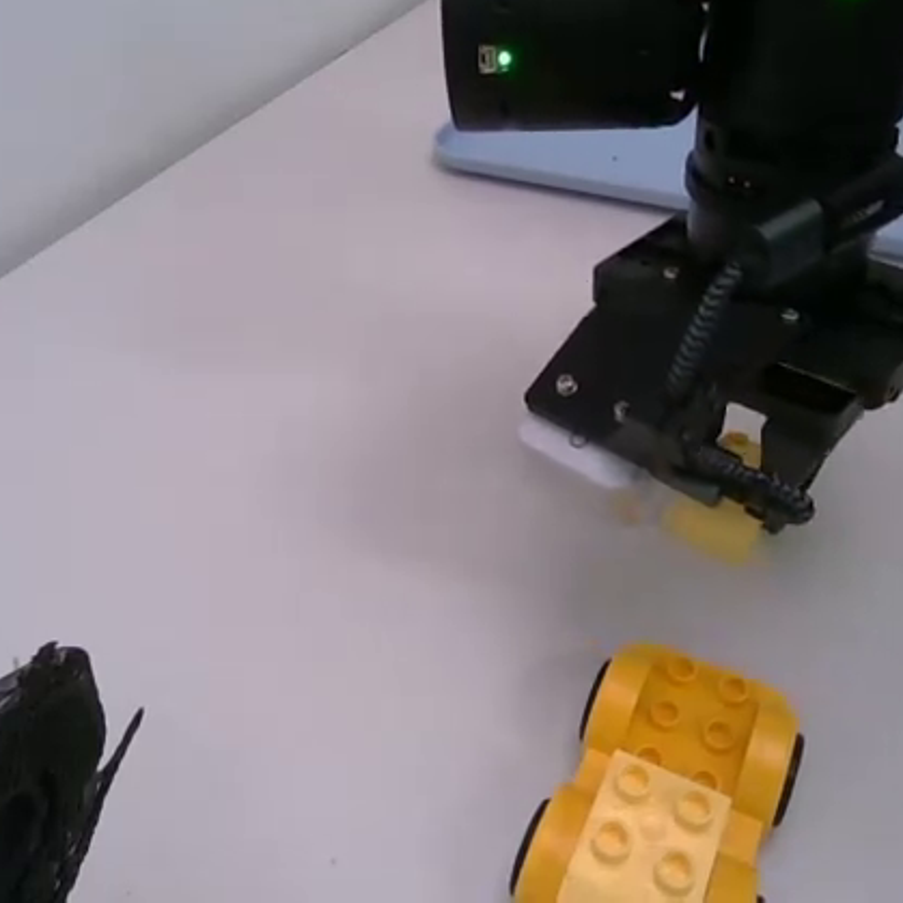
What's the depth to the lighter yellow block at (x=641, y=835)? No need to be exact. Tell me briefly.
Close to 0.20m.
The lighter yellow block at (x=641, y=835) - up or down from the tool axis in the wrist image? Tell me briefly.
That's a move down.
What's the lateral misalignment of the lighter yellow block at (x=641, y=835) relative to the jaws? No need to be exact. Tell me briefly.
Just about 0.03m right.
